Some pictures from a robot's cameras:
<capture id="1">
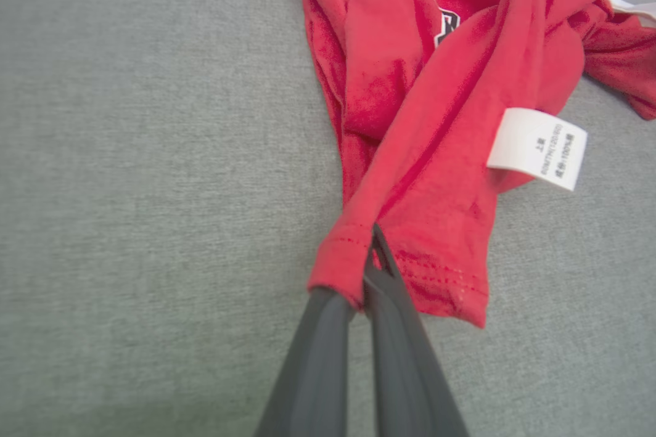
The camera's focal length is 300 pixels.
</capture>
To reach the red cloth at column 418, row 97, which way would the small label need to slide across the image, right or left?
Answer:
left
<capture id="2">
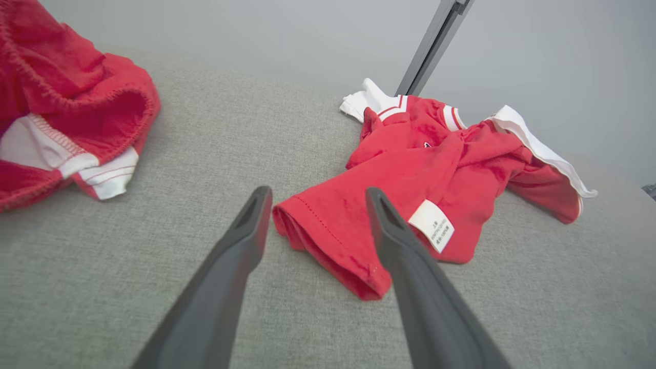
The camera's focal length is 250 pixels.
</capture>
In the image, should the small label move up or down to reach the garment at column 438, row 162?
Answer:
up
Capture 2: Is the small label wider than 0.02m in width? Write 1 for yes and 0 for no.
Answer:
1
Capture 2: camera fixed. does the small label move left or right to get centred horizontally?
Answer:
left
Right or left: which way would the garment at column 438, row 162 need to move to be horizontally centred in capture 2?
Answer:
left
